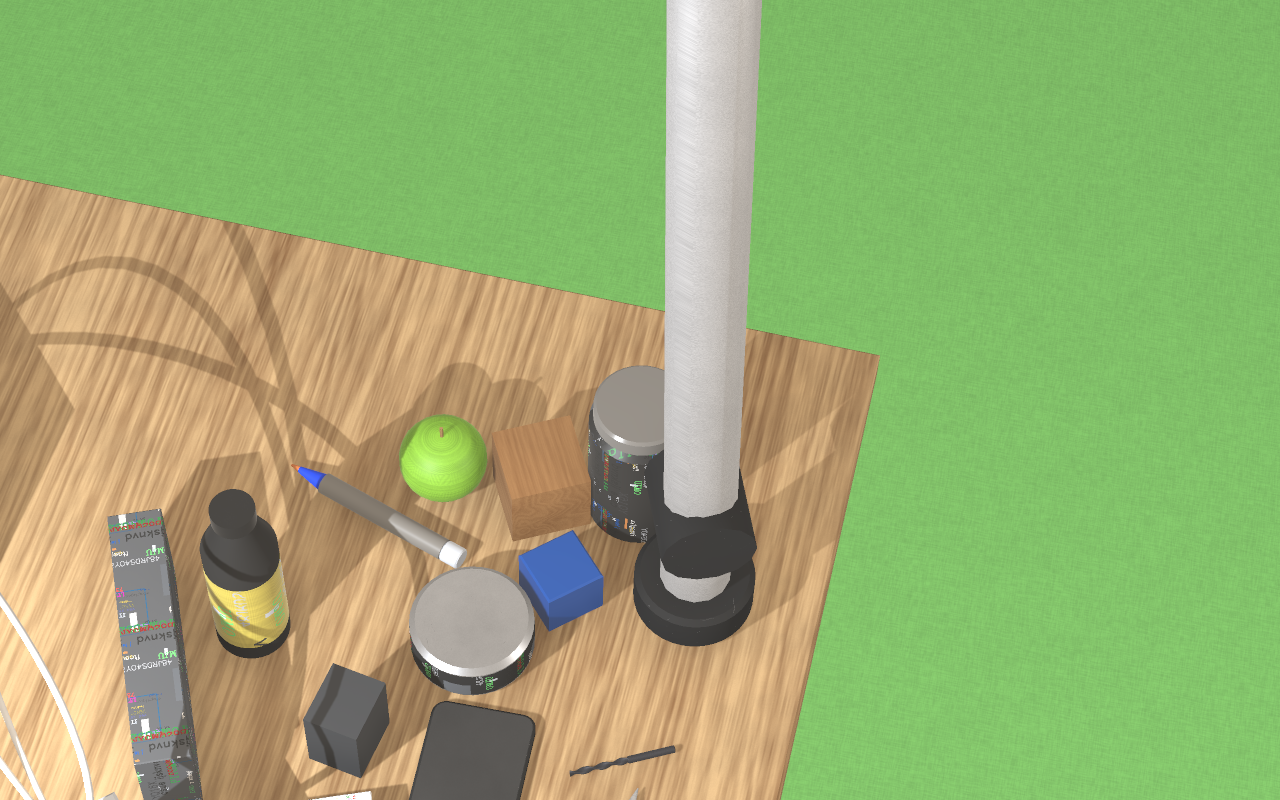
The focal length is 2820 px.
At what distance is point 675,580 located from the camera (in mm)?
1900

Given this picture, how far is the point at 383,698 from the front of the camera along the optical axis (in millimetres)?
1859

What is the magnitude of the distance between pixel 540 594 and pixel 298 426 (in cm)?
23.9

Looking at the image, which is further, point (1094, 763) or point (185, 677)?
point (1094, 763)

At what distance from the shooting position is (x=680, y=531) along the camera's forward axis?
1.822 m

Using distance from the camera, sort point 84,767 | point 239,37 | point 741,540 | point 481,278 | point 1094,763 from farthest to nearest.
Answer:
point 239,37
point 1094,763
point 481,278
point 741,540
point 84,767

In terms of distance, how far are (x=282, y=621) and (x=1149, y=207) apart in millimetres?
1455

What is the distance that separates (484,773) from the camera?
186.9 centimetres

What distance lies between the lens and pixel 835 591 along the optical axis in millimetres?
2794

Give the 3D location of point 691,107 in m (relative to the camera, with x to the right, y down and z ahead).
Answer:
(0.027, -0.153, 1.476)

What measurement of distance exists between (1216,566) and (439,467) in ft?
3.720

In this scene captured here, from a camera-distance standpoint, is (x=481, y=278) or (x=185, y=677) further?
(x=481, y=278)

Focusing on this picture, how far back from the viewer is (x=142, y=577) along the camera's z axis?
1.857m

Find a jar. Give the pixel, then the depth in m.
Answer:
[625,450], 1.881 m

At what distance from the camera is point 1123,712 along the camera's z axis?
2.728 m

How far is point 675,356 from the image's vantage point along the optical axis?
1.679 meters

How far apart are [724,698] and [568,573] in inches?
5.35

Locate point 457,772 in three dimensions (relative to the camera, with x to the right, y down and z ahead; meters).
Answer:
(-0.121, 0.247, 1.869)
